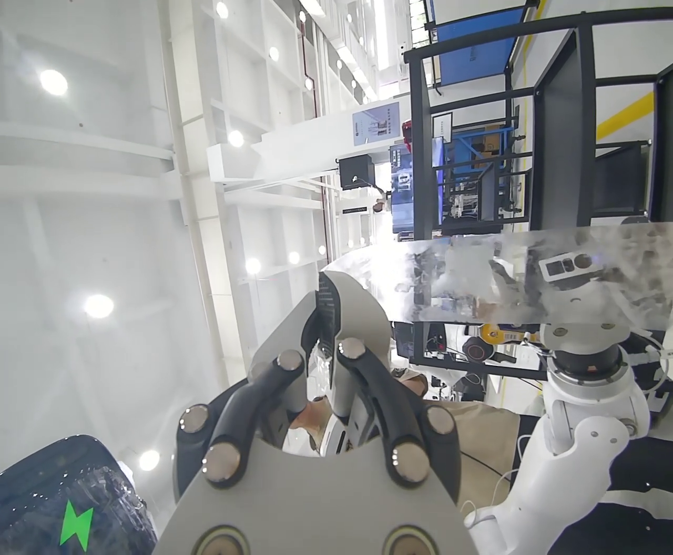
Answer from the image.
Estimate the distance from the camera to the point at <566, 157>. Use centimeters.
It's about 54.2 centimeters away.
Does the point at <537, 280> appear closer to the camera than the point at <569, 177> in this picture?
yes
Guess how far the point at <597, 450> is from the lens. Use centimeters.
I'd estimate 24.8 centimeters.
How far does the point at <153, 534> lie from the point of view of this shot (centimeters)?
29.3 centimeters.
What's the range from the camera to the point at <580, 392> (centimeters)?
24.9 centimeters.
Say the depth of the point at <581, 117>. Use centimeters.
That's 45.4 centimeters.
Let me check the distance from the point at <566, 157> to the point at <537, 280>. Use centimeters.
Estimated: 54.3 centimeters.
